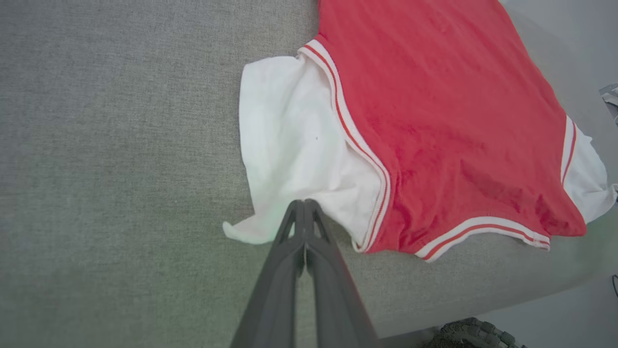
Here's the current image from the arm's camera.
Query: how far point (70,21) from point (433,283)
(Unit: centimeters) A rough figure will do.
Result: Around 31 centimetres, point to point.
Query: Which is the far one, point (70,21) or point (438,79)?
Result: point (438,79)
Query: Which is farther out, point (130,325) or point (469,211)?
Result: The farther one is point (469,211).
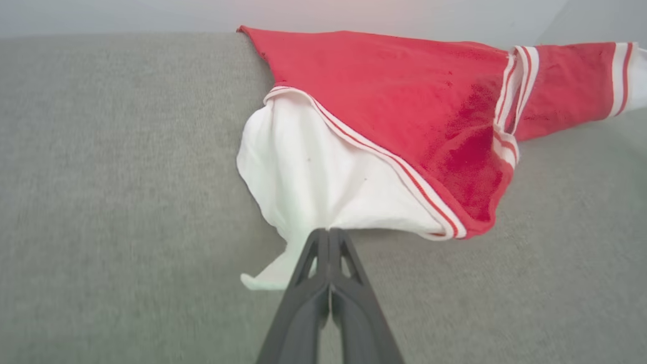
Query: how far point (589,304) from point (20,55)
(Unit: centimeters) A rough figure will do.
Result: Around 49 centimetres, point to point.
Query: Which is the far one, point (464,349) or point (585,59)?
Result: point (585,59)
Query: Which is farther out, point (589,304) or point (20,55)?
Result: The farther one is point (20,55).
